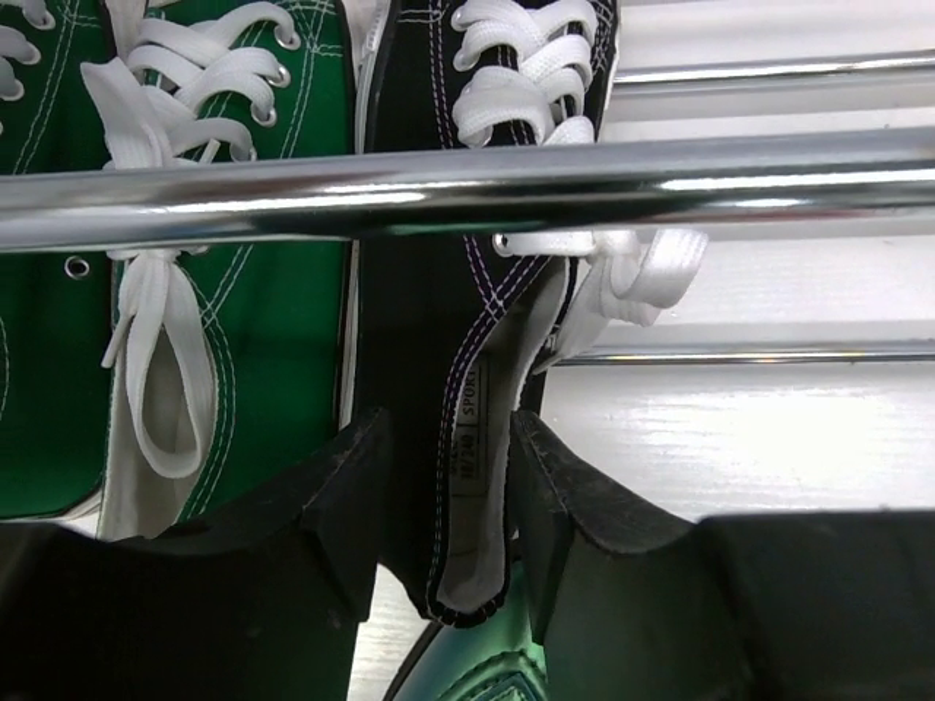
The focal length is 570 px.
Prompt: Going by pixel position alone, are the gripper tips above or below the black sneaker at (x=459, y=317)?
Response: below

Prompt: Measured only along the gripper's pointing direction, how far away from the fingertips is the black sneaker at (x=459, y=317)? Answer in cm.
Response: 1.4 cm

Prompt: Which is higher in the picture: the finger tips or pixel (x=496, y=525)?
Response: the finger tips

